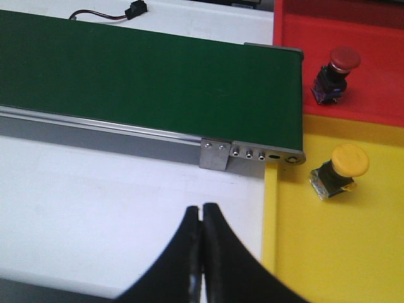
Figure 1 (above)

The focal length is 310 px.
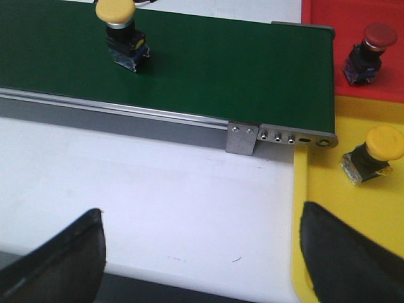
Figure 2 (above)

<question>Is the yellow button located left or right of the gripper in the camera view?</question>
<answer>right</answer>
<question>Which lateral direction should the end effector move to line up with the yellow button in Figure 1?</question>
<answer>right</answer>
